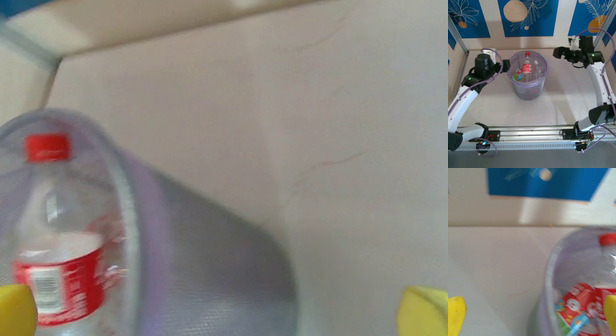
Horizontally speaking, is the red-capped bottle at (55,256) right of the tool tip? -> no
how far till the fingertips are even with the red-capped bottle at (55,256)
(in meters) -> 0.111 m more.
